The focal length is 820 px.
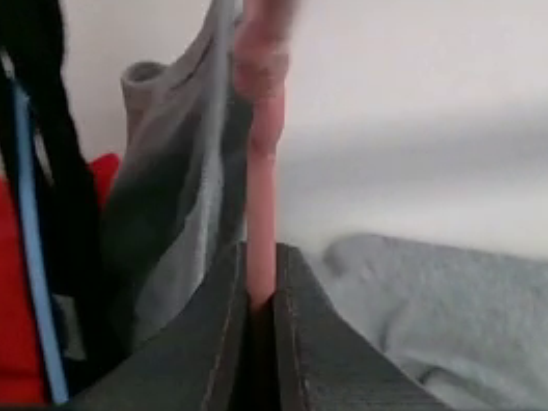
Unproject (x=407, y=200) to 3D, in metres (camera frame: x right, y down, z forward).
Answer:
(0.087, -0.004, 0.530)

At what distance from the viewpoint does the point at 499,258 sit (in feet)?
1.690

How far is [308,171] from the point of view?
21.09 inches

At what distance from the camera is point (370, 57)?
557 mm

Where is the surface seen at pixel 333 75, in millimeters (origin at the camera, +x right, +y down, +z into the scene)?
(40, -89, 553)

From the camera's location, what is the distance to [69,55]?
0.560 meters

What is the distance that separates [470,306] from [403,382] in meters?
0.439

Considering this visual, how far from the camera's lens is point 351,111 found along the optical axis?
1.792 feet

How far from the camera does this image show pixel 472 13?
0.564m

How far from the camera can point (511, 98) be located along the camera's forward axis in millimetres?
547

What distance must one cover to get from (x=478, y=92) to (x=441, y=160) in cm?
5.6

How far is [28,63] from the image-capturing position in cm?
23.9

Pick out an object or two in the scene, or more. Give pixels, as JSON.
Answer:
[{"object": "thin pink hanger", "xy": [264, 123]}]

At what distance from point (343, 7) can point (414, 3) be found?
5.0 centimetres

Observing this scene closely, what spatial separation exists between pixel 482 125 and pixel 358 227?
110 mm
